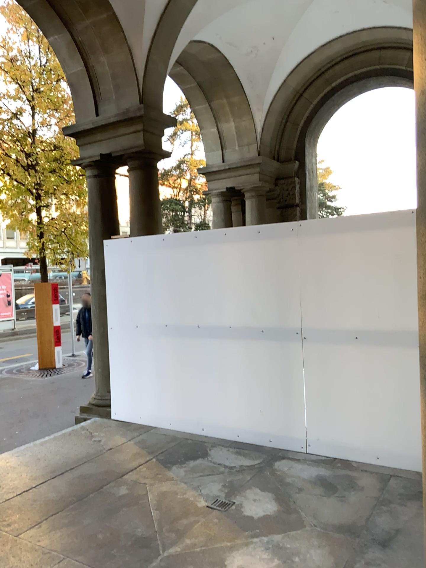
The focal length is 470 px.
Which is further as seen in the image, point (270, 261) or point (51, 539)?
point (270, 261)

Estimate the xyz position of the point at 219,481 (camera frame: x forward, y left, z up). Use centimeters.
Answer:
(372, -6, -160)

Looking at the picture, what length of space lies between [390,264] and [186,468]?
7.92 ft

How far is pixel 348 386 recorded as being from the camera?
4.07 meters

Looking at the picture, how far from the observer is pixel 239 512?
3.22 m

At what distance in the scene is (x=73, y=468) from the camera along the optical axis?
409cm

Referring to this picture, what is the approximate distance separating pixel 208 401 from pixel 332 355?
55.6 inches

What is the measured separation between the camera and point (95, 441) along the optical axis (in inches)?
186

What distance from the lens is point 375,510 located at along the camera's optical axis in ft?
10.4

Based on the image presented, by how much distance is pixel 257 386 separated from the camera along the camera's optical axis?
4.53 m

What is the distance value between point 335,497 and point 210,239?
2.55 meters

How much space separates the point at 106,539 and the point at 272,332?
2.22m

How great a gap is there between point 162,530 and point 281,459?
4.65ft

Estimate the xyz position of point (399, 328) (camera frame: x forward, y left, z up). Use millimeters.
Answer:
(3848, -1526, -412)

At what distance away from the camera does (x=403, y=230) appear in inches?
149

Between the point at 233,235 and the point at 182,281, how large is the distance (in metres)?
0.77

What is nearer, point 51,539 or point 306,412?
point 51,539

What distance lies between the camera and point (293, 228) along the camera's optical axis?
430cm

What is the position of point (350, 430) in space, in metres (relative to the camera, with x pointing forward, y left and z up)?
(4.05, -1.19, -1.31)

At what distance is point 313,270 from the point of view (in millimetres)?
4207
